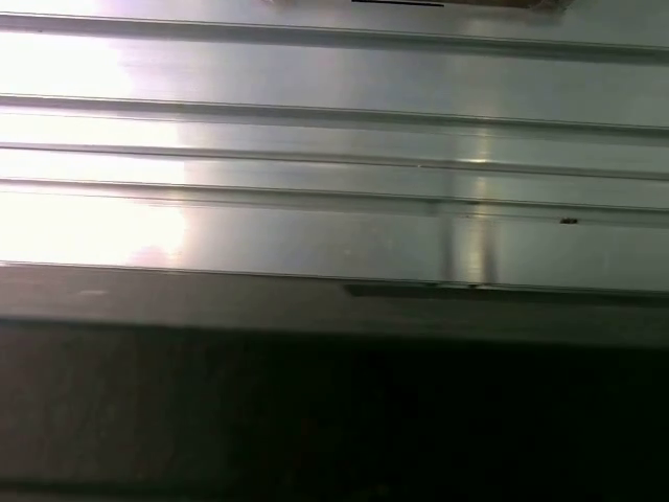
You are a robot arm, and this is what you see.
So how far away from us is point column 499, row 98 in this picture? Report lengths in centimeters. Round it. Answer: 20
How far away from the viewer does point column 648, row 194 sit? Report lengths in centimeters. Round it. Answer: 21
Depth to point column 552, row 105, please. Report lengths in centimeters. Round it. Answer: 20
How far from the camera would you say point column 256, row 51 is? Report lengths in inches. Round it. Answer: 8
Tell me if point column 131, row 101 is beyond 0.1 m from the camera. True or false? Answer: True
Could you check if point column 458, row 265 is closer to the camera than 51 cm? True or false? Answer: True
